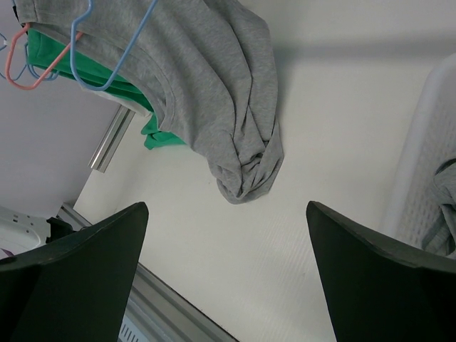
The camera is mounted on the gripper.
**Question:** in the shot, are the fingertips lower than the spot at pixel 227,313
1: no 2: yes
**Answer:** 1: no

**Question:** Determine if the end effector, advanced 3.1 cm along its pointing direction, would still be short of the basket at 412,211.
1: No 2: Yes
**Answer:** 2: Yes

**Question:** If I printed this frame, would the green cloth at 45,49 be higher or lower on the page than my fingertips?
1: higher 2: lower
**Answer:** 1: higher

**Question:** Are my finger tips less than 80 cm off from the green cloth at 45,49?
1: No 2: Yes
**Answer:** 2: Yes

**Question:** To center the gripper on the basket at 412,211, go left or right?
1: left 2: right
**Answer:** 2: right

